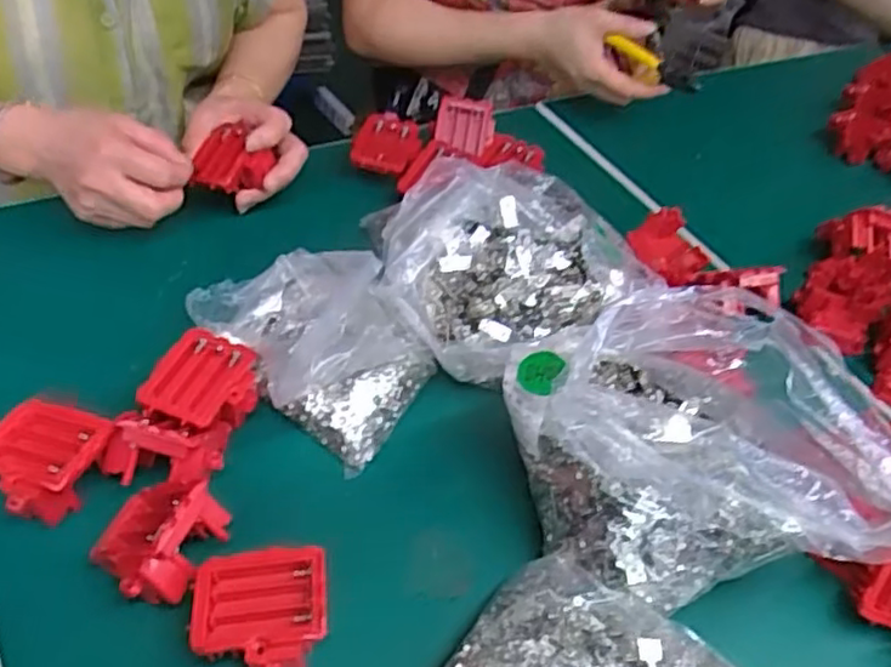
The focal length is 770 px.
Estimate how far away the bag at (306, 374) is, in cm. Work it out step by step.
Edge pixels: (196, 287), (365, 467)
Actual span: about 16.4 cm
Span in the image = sqrt((365 - 196)^2 + (467 - 287)^2) = 247 px
Distance from the camera = focal length * actual span / span in the image = 770 * 16.4 / 247 = 51.1 cm
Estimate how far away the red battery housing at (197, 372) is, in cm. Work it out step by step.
Edge pixels: (135, 392), (259, 392)
Actual span: about 7.9 cm
Span in the image = 259 - 135 = 124 px
Distance from the camera = focal length * actual span / span in the image = 770 * 7.9 / 124 = 49.1 cm
